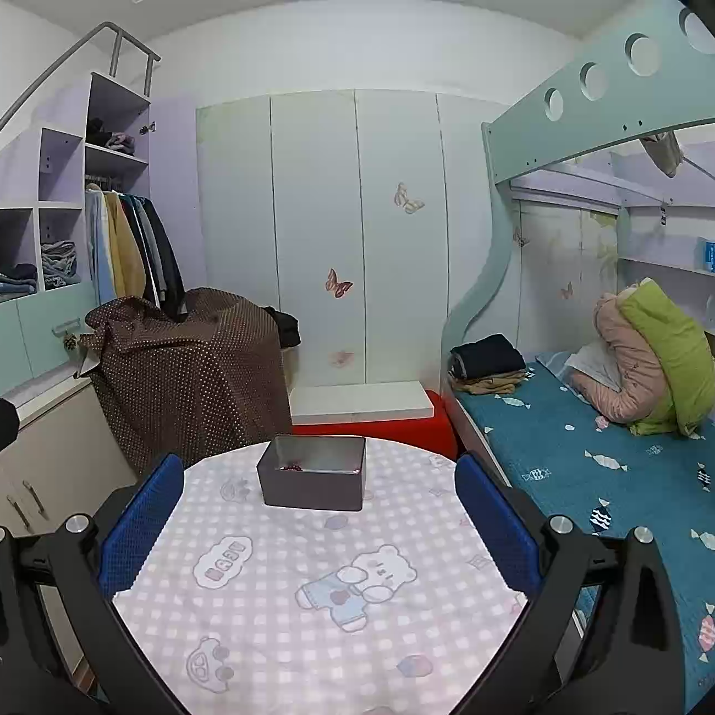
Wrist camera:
Q: closest to cam between the round checked-cloth desk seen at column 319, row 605 and the grey rectangular metal box?
A: round checked-cloth desk
Q: Hey, how wide's the grey rectangular metal box in cm?
A: 14.7
Q: Estimate the distance that separates the round checked-cloth desk and the grey rectangular metal box seen at column 314, row 473. Use cm.
A: 18.2
